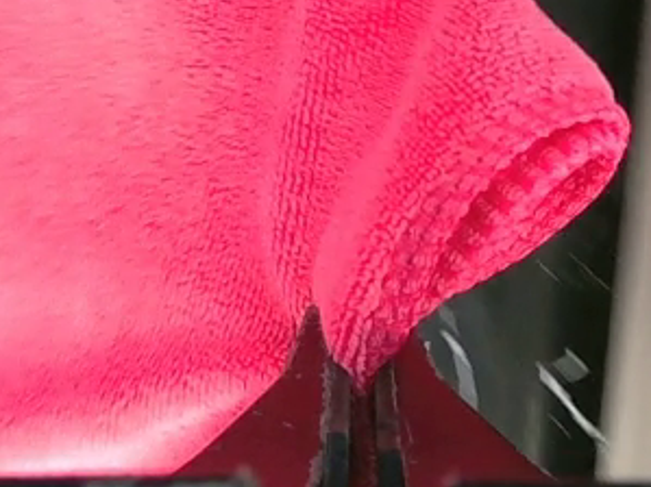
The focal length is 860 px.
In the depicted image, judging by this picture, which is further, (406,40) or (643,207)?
(643,207)

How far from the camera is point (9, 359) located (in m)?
0.17

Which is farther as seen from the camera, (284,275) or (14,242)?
(14,242)

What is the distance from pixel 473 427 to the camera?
9.2cm

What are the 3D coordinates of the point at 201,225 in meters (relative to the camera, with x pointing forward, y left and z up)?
(0.151, 0.022, 0.003)

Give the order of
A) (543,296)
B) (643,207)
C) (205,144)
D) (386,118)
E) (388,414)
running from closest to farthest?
1. (388,414)
2. (386,118)
3. (205,144)
4. (643,207)
5. (543,296)

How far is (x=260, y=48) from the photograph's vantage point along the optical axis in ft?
0.46

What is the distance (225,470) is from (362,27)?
0.246ft

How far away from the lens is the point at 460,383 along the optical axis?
0.23 m

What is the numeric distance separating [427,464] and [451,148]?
4.6 centimetres

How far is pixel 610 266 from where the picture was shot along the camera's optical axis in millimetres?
217

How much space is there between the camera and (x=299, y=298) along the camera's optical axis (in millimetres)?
135

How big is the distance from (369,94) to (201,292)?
0.05 meters

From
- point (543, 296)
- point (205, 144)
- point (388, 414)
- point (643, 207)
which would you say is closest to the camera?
point (388, 414)

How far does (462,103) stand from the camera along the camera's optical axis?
0.375 feet

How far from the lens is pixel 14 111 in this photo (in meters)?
0.15

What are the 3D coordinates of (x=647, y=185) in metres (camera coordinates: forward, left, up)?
(0.181, -0.070, 0.013)

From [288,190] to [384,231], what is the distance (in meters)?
0.03

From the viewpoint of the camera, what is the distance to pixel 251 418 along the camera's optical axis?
97mm

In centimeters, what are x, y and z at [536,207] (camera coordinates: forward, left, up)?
(12.0, -3.0, 0.5)

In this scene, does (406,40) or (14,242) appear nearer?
(406,40)

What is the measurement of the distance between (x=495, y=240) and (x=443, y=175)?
13mm

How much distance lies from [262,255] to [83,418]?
0.166 feet
